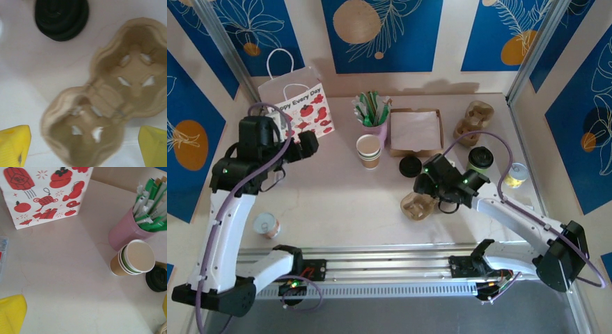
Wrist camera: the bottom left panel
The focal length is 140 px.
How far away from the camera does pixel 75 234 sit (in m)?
0.468

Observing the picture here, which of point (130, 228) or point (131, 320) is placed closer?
point (130, 228)

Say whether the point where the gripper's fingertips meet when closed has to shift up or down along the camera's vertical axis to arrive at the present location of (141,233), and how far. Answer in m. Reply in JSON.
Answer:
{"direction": "up", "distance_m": 0.079}

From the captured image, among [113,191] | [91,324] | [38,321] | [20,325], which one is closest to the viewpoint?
[20,325]

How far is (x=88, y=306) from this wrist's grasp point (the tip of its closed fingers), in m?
0.329

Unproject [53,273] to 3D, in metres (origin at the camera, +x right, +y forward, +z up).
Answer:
(-0.086, 0.406, -0.067)

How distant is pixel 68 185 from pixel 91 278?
272 millimetres

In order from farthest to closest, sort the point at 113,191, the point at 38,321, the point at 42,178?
the point at 113,191 > the point at 38,321 > the point at 42,178

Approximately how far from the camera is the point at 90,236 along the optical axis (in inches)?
18.88

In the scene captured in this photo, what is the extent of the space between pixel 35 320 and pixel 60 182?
0.342 meters

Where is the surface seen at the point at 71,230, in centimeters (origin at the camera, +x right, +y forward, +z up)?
(-4.0, 46.9, 6.7)

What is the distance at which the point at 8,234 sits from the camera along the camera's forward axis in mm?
414

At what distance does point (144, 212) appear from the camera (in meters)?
0.300

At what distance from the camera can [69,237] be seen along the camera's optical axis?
45.8 centimetres

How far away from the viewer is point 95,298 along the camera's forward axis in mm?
409

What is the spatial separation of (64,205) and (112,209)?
0.227m

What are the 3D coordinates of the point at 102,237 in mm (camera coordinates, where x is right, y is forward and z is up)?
(67, 490, 47)

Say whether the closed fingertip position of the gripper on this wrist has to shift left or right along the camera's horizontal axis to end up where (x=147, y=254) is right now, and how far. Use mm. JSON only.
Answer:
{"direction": "right", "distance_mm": 164}

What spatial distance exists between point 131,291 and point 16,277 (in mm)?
352

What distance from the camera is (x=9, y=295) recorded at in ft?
1.182

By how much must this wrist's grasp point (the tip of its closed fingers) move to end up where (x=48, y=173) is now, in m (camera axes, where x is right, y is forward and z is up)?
(-0.077, 0.181, 0.187)

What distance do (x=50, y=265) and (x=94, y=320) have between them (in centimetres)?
20.3

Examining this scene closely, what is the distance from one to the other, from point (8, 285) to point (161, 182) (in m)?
0.468

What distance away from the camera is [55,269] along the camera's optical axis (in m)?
0.411

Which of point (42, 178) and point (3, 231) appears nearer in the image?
point (42, 178)

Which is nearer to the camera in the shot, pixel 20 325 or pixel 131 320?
pixel 20 325

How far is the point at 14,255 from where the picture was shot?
397 millimetres
